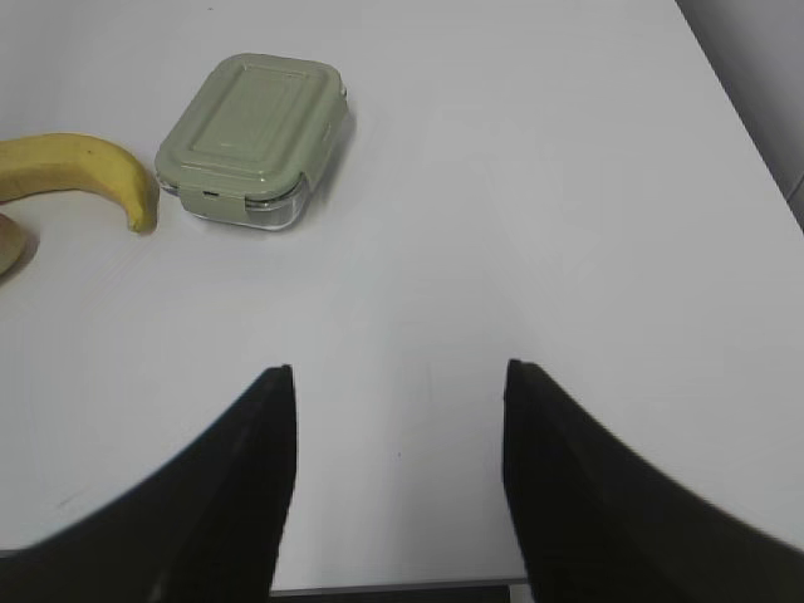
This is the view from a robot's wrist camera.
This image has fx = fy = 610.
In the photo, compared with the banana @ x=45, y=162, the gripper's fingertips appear lower.
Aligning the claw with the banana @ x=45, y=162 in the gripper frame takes 24.3 cm left and 3.4 cm down.
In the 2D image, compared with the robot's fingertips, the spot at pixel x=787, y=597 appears lower.
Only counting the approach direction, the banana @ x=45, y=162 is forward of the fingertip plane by 34.2 cm.
